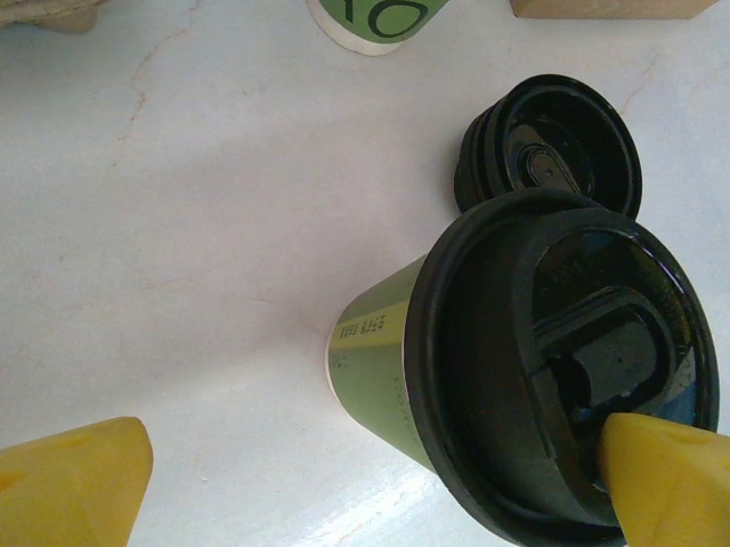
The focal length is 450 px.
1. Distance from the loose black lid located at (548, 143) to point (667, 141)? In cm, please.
16.1
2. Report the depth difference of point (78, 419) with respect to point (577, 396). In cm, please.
6.5
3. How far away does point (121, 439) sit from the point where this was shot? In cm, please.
8.5
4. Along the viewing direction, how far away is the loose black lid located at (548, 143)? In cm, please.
23.5
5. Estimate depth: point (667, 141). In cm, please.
32.9
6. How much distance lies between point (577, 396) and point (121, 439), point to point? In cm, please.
9.2
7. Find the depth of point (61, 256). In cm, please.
16.6
